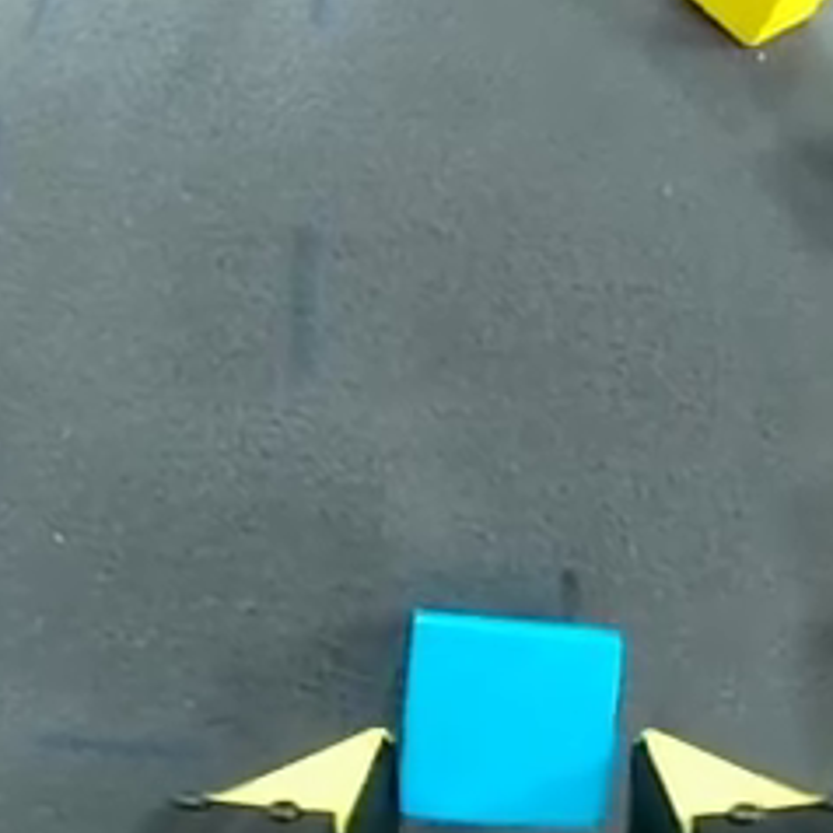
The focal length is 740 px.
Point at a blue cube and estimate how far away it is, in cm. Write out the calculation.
Pixel: (516, 701)
Edges: (403, 713), (612, 731)
Apparent size = sqrt((612 - 403)**2 + (731 - 713)**2) = 210 px
Physical size ~ 3.0 cm
Depth = focal length * physical size / apparent size = 740 * 3.0 / 210 = 10.6 cm
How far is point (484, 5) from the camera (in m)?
0.157
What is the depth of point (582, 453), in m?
0.140
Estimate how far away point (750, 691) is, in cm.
13.5
